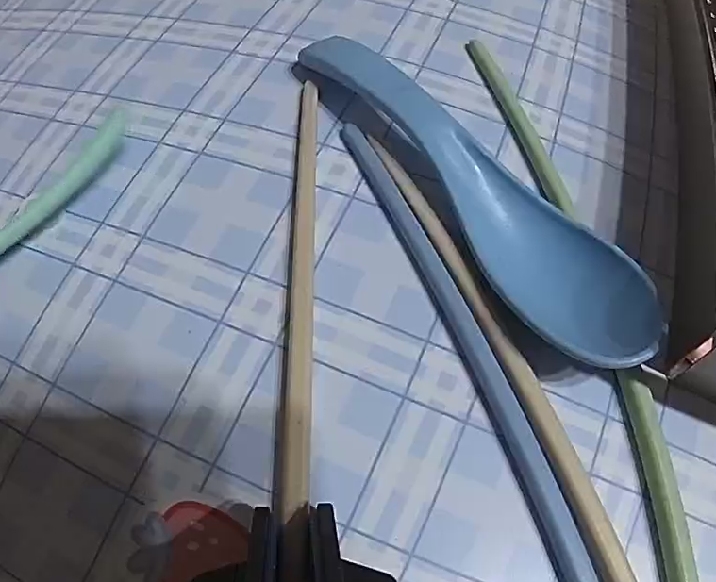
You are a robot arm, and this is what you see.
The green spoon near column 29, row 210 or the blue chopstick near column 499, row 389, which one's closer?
blue chopstick
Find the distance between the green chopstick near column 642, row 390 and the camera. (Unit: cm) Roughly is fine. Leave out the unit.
14
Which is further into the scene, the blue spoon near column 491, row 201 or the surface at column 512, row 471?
blue spoon near column 491, row 201
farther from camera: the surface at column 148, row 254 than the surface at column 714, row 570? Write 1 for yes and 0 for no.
1
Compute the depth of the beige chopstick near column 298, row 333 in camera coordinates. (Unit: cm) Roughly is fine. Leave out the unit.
15
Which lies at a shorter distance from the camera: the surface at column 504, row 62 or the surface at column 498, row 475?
surface at column 498, row 475
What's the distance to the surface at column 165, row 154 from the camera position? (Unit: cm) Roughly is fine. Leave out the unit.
18
